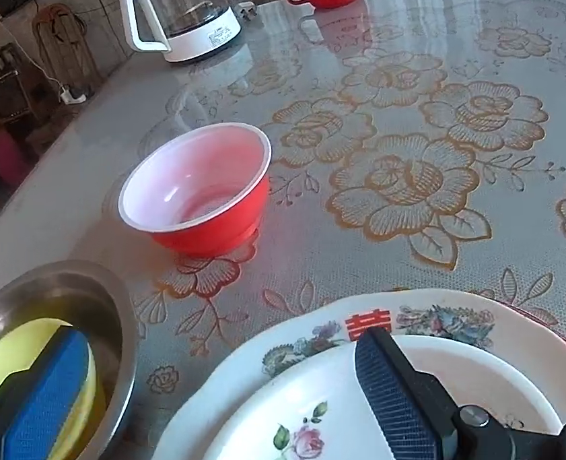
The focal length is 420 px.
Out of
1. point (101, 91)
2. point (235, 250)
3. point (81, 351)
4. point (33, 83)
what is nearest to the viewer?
point (81, 351)

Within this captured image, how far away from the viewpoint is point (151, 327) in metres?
0.27

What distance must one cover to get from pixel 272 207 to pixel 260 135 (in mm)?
57

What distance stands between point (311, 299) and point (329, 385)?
0.253 ft

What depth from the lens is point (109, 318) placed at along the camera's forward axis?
0.750 ft

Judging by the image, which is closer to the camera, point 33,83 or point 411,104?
point 411,104

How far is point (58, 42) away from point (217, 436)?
242.8 cm

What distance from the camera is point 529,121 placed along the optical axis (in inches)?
11.54

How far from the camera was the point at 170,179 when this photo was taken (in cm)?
31.9

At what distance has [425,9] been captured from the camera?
1.617 ft

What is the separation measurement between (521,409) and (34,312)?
0.30m

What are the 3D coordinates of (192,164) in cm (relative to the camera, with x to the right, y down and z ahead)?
(-7.2, -5.2, 32.4)

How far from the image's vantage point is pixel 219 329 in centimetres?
25.1

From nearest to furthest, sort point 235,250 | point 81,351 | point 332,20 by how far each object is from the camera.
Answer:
1. point 81,351
2. point 235,250
3. point 332,20

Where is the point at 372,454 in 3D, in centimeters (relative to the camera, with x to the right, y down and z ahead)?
(4.2, 9.7, 15.9)

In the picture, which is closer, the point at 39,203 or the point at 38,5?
the point at 39,203

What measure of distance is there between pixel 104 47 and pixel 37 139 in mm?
640

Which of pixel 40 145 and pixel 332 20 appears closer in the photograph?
pixel 332 20

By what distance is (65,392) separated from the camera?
9.2cm

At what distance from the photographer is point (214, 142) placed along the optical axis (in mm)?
317

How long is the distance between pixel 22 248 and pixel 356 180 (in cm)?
34.7

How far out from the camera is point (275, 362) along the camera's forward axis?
0.18 m

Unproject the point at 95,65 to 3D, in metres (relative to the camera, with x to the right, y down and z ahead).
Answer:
(-1.035, -0.935, 2.035)
